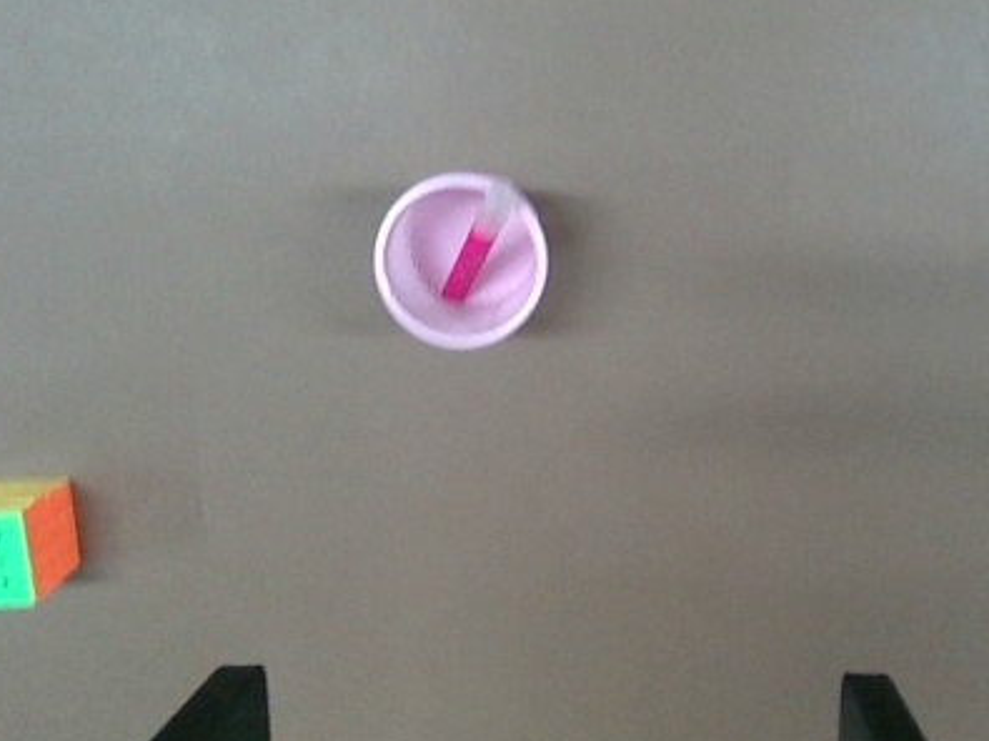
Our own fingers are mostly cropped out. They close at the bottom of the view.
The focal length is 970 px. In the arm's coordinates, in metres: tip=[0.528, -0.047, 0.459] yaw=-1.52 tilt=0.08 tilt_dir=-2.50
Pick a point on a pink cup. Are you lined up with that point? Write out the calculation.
Pink cup: pixel (416, 291)
Where the gripper would land: (567, 350)
Error right in the picture ~ -0.086 m
Error up in the picture ~ 0.043 m
Picture right, in the arm's axes = (cos(yaw), sin(yaw)) = (cos(-1.52), sin(-1.52)) = (0.051, -0.999)
Picture up, in the arm's axes = (-sin(yaw), cos(yaw)) = (0.999, 0.051)
Move = error right * picture right + error up * picture up = -0.086 * (0.051, -0.999) + 0.043 * (0.999, 0.051) = (0.039, 0.088) m
New position = tip + move = (0.528, -0.047) + (0.039, 0.088) = (0.567, 0.041) m
Distance to move = sqrt(0.039**2 + 0.088**2) = 0.096 m
Lined up (within 0.02 m)? 0.096 >= 0.02, so no
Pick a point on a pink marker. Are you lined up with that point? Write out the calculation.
Pink marker: pixel (499, 201)
Where the gripper would land: (567, 350)
Error right in the picture ~ -0.034 m
Error up in the picture ~ 0.093 m
Picture right, in the arm's axes = (cos(yaw), sin(yaw)) = (cos(-1.52), sin(-1.52)) = (0.051, -0.999)
Picture up, in the arm's axes = (-sin(yaw), cos(yaw)) = (0.999, 0.051)
Move = error right * picture right + error up * picture up = -0.034 * (0.051, -0.999) + 0.093 * (0.999, 0.051) = (0.091, 0.039) m
New position = tip + move = (0.528, -0.047) + (0.091, 0.039) = (0.619, -0.008) m
Distance to move = sqrt(0.091**2 + 0.039**2) = 0.099 m
Lined up (within 0.02 m)? 0.099 >= 0.02, so no
